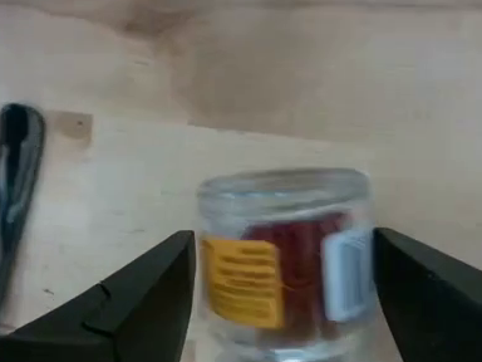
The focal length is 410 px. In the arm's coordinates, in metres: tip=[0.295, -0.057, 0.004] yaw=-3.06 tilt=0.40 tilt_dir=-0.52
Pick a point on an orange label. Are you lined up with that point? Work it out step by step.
Orange label: at (242, 260)
Spot straight below the gripper: (292, 252)
Offset right in the image ≈ -0.003 m
Offset up in the image ≈ 0.006 m
Image right, in the arm's axes = (cos(yaw), sin(yaw)) = (cos(-3.06), sin(-3.06)) = (-0.997, -0.082)
Image up, in the arm's axes = (-sin(yaw), cos(yaw)) = (0.082, -0.997)
Move = offset right × image right + offset up × image up = -0.003 × (-0.997, -0.082) + 0.006 × (0.082, -0.997) = (0.003, -0.006) m
New position = tip + move = (0.295, -0.057) + (0.003, -0.006) = (0.298, -0.063) m
Length of the move = √(0.003² + (-0.006)²) = 0.007 m
Lined up (within 0.02 m)? 0.007 < 0.02, so yes
